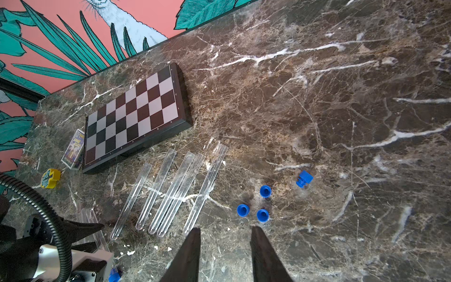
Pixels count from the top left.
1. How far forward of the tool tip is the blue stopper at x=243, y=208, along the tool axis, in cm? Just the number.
10.8
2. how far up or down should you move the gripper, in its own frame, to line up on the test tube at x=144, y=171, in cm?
down by 10.6
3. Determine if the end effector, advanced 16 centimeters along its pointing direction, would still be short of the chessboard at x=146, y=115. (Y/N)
Y
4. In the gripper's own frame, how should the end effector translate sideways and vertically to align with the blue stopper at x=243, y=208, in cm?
right by 2.8; down by 9.4
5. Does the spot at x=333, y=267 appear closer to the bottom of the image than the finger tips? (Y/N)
Y
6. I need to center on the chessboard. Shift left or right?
left
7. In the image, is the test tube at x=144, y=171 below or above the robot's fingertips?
above
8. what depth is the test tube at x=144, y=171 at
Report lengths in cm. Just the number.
33.0
